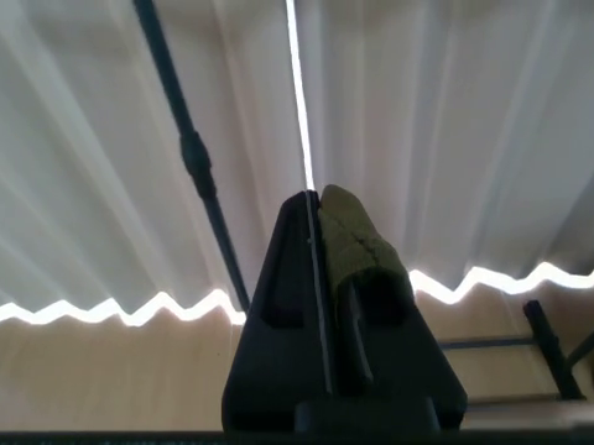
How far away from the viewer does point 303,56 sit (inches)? 25.0 inches
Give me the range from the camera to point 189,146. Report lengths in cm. 46.5 centimeters
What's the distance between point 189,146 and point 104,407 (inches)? 37.6 inches
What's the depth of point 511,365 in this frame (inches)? 41.5 inches
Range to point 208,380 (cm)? 110.6 centimeters
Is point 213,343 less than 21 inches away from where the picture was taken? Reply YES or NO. NO
